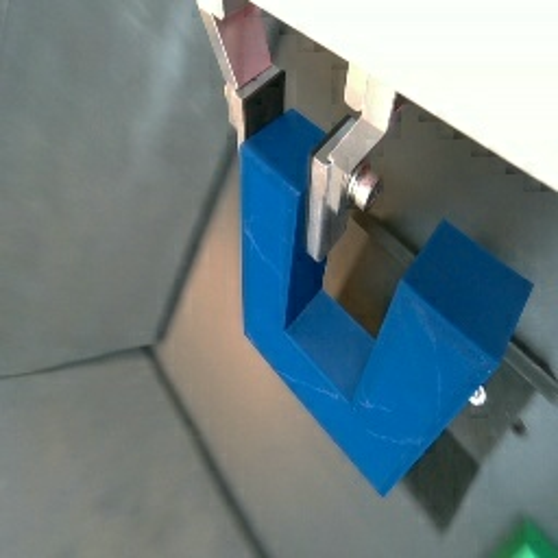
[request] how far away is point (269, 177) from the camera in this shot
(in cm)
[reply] Approx. 12.3cm.
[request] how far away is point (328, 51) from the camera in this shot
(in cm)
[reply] Approx. 26.7cm.
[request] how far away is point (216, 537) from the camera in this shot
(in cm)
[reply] Approx. 29.8cm.
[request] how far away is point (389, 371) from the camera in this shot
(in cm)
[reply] Approx. 11.8cm.
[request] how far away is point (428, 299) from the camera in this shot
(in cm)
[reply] Approx. 9.5cm.
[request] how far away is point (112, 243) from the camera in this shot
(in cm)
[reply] Approx. 33.7cm.
